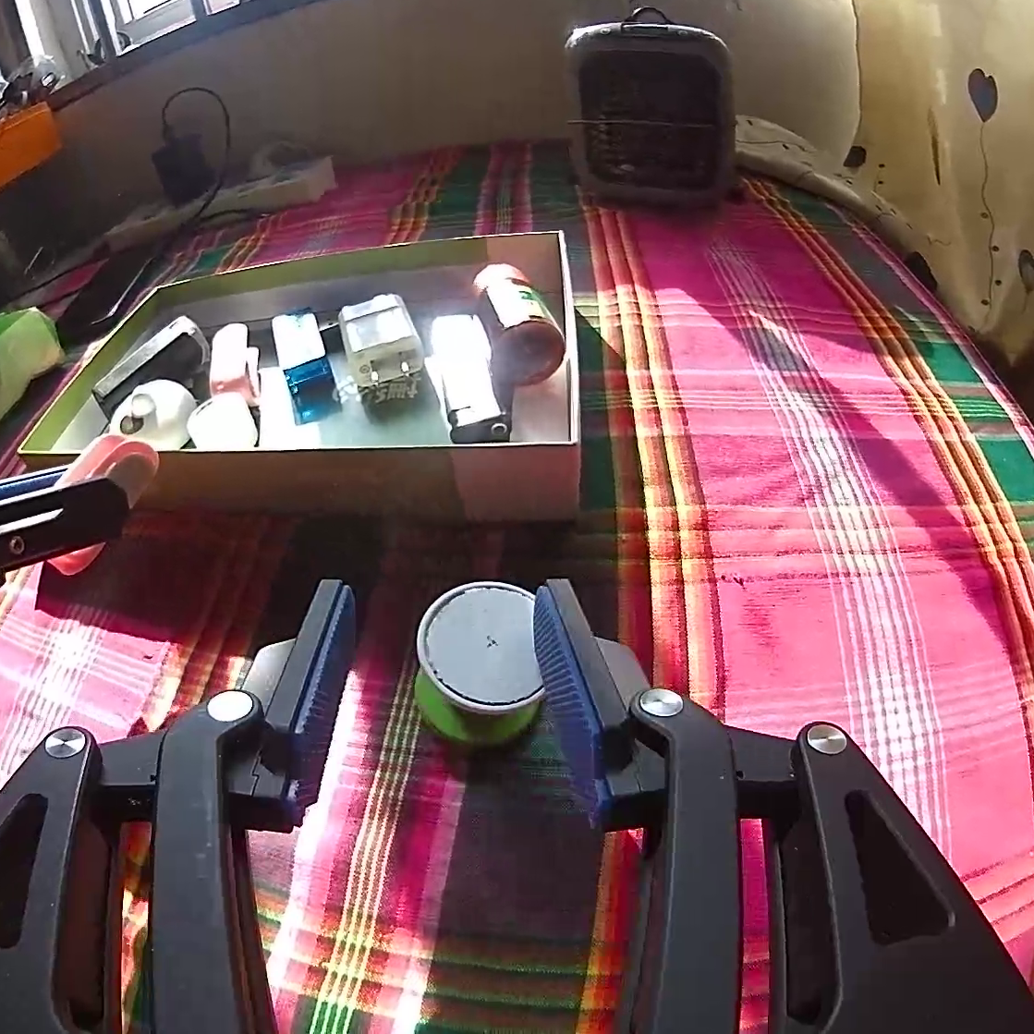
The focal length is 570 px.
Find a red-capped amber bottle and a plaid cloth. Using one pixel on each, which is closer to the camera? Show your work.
Red-capped amber bottle: at (527, 343), depth: about 21.6 cm
Plaid cloth: at (824, 523), depth: about 15.9 cm
Depths: 15.9 < 21.6
Closer: plaid cloth
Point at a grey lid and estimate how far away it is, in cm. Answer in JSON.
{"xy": [476, 639], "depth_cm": 12.3}
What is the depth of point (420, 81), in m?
0.486
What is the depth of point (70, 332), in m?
0.366
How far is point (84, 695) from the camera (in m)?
0.160
